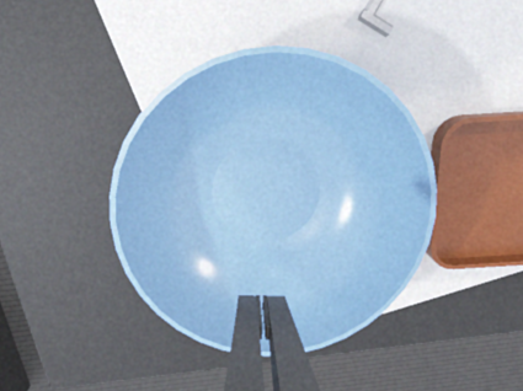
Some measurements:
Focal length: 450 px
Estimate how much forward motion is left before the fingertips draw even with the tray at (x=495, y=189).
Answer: Along the tool axis, the tray at (x=495, y=189) sits beyond the tool tip by 0.14m.
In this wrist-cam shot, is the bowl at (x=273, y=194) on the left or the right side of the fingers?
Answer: Relative to the end effector, the bowl at (x=273, y=194) falls on the right.
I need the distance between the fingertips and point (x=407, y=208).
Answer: Distance from the fingertips to point (x=407, y=208): 0.14m.
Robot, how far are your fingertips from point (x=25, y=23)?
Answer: The distance separating point (x=25, y=23) from the fingertips is 0.22m.
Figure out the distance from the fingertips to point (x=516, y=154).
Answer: Right now, point (x=516, y=154) is 0.23m from the gripper tips.
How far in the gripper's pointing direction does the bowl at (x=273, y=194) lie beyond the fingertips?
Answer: The fingertips would draw even with the bowl at (x=273, y=194) after a forward move of 0.14m.
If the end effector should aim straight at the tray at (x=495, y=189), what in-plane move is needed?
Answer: To line the gripper up with the tray at (x=495, y=189), it should move 0.17m to the right and 0.00m up.
